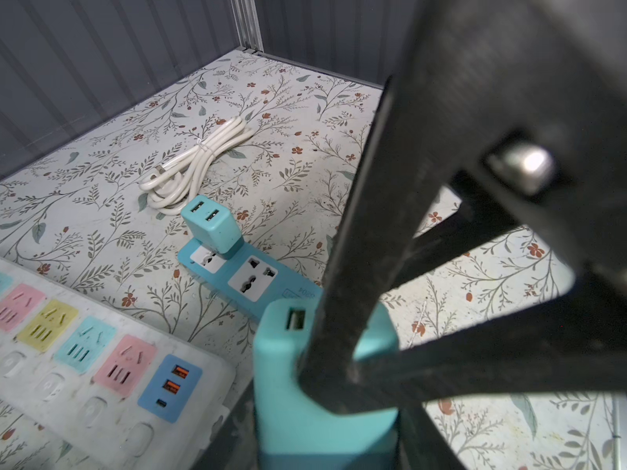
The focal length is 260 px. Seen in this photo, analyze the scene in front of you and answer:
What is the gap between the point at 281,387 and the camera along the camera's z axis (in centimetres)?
6.9

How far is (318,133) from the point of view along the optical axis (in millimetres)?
407

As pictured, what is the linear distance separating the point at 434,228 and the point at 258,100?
45.5cm

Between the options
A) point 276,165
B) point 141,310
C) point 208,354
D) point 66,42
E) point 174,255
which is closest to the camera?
point 208,354

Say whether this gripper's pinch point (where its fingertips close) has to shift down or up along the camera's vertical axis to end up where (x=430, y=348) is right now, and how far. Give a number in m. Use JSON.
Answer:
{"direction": "up", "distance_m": 0.028}

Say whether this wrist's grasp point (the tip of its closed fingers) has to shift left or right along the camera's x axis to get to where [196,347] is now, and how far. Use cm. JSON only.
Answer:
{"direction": "left", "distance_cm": 9.5}

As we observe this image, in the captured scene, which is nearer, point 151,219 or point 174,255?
point 174,255

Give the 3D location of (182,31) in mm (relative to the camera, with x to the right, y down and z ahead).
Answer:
(-262, -383, 545)

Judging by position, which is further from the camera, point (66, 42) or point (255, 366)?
point (66, 42)

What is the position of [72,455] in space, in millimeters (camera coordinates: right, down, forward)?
(-177, 151, 203)

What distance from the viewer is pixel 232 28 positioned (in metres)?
0.627

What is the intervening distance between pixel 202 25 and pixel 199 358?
25.13 inches

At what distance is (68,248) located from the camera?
313 millimetres

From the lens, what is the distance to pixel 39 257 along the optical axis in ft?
1.010

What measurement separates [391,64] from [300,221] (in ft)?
1.309

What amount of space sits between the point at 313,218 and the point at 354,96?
0.867 ft

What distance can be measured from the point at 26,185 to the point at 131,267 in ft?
0.763

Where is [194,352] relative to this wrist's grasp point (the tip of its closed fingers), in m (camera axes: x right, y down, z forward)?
(-0.095, 0.033, 0.114)

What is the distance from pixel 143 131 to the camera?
1.440 feet

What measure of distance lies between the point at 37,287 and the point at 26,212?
165mm

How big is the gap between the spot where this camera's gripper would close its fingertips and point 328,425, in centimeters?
2.5

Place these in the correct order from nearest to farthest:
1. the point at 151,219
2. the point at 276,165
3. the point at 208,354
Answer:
the point at 208,354
the point at 151,219
the point at 276,165

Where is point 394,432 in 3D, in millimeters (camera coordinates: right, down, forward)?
(22, 50, 71)

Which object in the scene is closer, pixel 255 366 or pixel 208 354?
pixel 255 366

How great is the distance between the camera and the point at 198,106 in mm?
474

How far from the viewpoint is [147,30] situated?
497 millimetres

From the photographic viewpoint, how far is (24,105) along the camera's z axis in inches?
16.19
